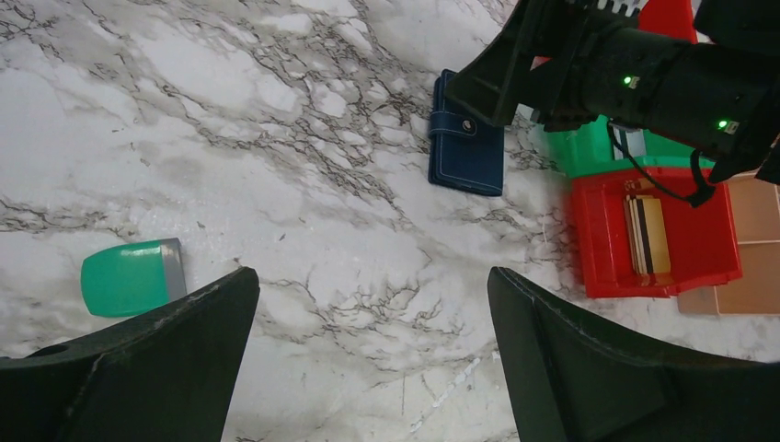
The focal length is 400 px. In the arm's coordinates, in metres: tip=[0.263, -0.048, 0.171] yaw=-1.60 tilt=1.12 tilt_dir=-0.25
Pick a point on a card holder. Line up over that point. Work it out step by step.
Card holder: pixel (466, 142)
Where the gripper would land: (288, 290)
Error right in the image ≈ 0.145 m
Error up in the image ≈ 0.132 m
Image right, in the arm's axes = (cos(yaw), sin(yaw)) = (cos(-1.60), sin(-1.60)) = (-0.029, -1.000)
Image up, in the arm's axes = (-sin(yaw), cos(yaw)) = (1.000, -0.029)
Move = error right × image right + error up × image up = 0.145 × (-0.029, -1.000) + 0.132 × (1.000, -0.029) = (0.128, -0.149) m
New position = tip + move = (0.263, -0.048) + (0.128, -0.149) = (0.391, -0.197) m
Length of the move = √(0.128² + (-0.149)²) = 0.196 m
Lined up before moving (within 0.02 m)? 0.196 ≥ 0.02, so no
